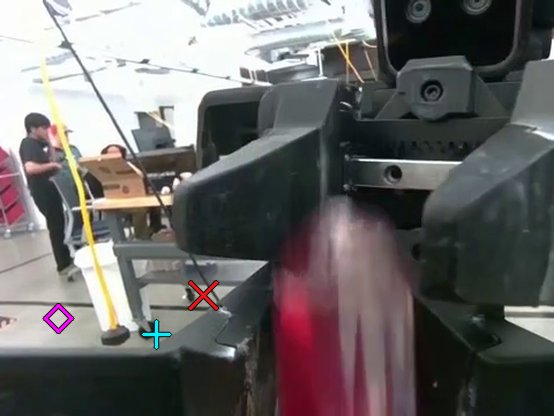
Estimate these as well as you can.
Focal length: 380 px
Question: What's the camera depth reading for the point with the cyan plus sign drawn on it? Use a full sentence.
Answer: Measured from the camera, the point with the cyan plus sign drawn on it is 2.65 meters away.

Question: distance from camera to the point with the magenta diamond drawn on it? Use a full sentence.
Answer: The camera's distance to the point with the magenta diamond drawn on it comes out to 3.18 meters.

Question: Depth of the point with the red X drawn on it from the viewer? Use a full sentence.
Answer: From the viewpoint of this photo, the point with the red X drawn on it is 3.15 meters away.

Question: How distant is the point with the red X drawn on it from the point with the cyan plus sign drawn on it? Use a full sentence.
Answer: The real-world distance between the point with the cyan plus sign drawn on it and the point with the red X drawn on it is approximately 0.57 meters.

